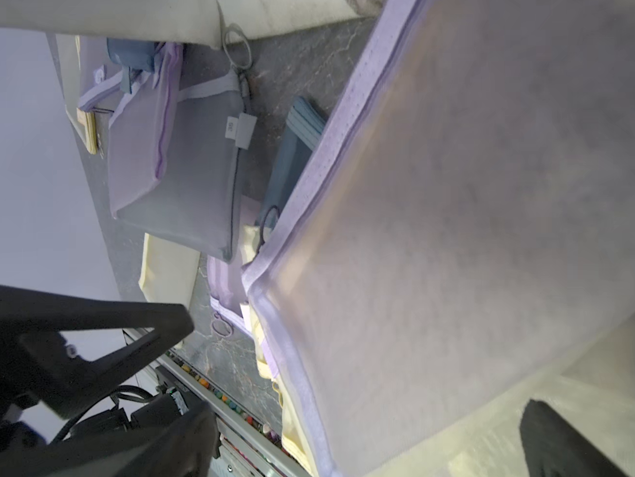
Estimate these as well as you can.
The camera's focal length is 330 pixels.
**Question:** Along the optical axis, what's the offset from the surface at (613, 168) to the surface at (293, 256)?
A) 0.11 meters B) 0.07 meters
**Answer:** A

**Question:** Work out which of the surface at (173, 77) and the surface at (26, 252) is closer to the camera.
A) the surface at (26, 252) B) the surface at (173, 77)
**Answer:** B

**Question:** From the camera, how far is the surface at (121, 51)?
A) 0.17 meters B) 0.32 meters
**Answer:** B

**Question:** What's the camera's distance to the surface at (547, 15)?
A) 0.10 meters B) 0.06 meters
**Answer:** A

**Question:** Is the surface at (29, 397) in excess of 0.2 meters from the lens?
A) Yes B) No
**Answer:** B

